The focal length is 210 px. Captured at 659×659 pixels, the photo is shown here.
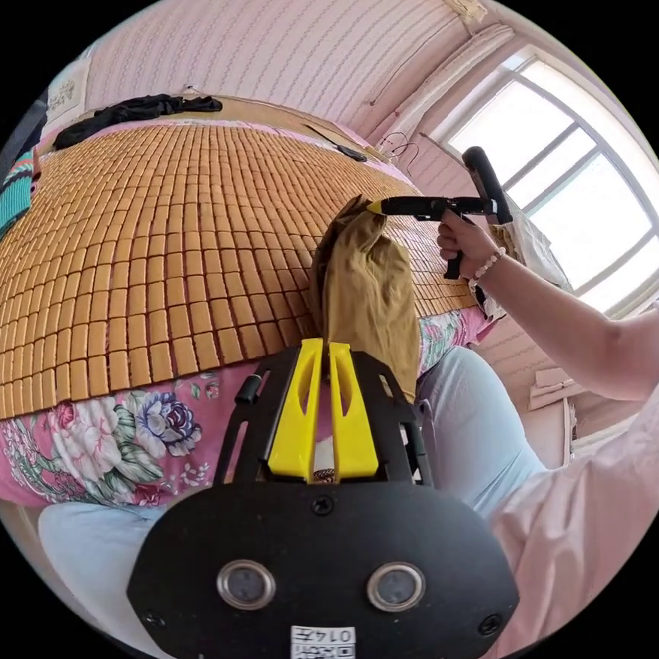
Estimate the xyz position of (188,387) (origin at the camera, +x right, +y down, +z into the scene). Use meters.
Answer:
(-0.144, 0.057, 0.182)

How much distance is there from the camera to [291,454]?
62 mm

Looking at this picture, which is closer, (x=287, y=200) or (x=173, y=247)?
(x=173, y=247)

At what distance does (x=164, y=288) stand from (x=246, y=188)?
0.305 metres

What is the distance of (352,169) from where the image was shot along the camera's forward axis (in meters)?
0.745

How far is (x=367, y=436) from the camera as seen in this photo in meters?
0.068

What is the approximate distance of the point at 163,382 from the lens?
171 mm

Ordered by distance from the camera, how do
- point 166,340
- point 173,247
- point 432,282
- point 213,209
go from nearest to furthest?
point 166,340, point 173,247, point 213,209, point 432,282

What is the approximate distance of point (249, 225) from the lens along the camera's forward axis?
32.2 centimetres

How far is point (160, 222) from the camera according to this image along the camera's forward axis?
0.780ft

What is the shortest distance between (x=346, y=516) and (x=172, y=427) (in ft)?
0.656

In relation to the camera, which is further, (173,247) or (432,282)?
(432,282)

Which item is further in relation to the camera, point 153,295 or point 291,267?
point 291,267

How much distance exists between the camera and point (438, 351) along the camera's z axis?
446mm

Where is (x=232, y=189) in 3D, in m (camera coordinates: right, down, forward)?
(-0.197, -0.287, 0.354)

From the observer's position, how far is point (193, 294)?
0.225 meters

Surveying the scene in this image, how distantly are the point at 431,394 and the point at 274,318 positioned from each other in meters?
0.351

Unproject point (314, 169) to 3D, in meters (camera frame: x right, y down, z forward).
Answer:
(-0.048, -0.510, 0.566)

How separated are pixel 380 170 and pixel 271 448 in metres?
1.320

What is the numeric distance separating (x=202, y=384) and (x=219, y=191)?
1.197 ft

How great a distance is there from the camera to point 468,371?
1.296 feet

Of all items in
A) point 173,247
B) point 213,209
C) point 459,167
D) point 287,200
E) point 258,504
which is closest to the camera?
point 258,504

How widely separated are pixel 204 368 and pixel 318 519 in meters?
0.203
